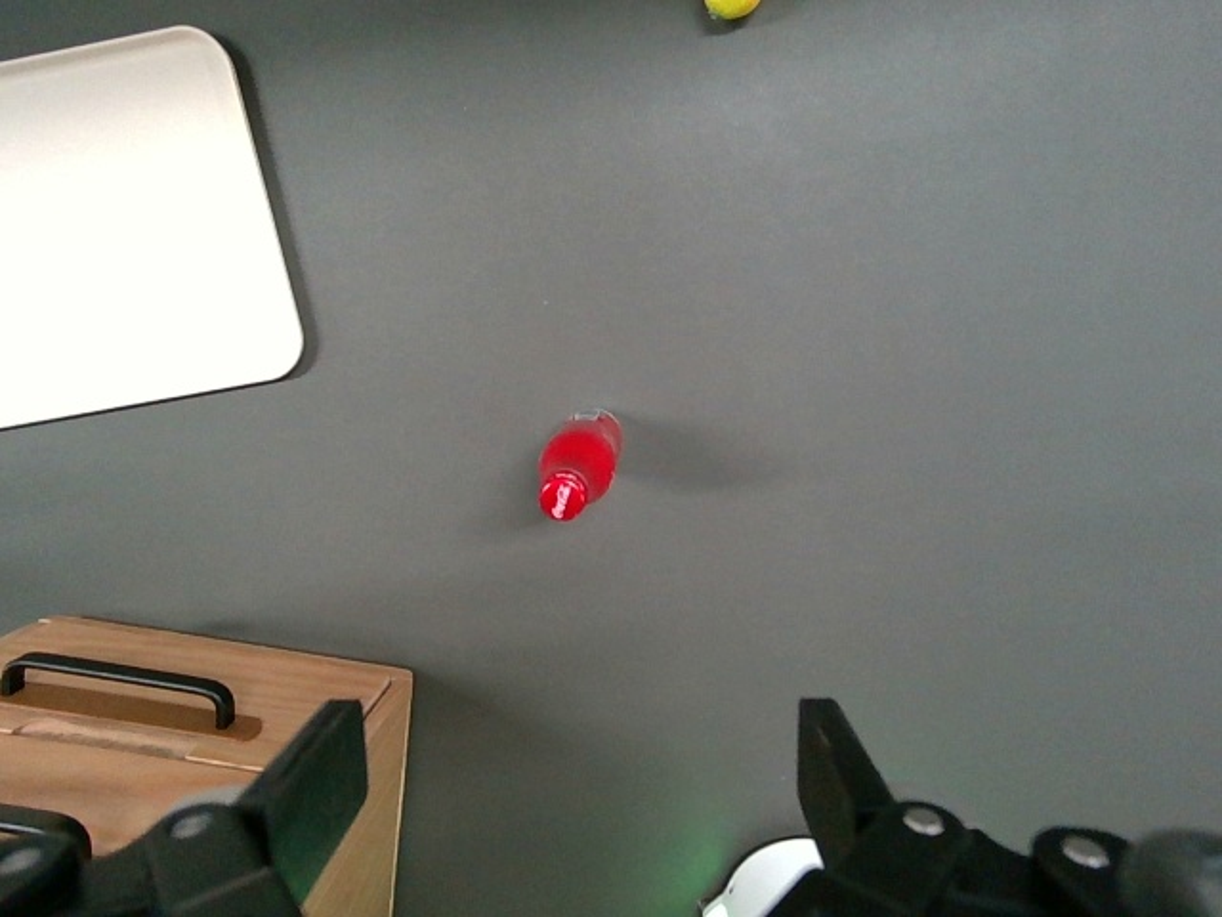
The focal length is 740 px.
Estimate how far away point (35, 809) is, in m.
0.434
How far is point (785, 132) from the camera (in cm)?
55.7
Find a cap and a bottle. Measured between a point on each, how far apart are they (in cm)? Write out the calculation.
Cap: pixel (562, 495), depth ≈ 43.6 cm
Bottle: pixel (579, 457), depth ≈ 47.7 cm
Gap across the image ≈ 2.4 cm
Depth gap = 47.7 - 43.6 = 4.1 cm
Straight-line distance = sqrt(gap across the image^2 + depth gap^2) = sqrt(2.4^2 + 4.1^2) = 4.8 cm
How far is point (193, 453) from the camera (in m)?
0.618
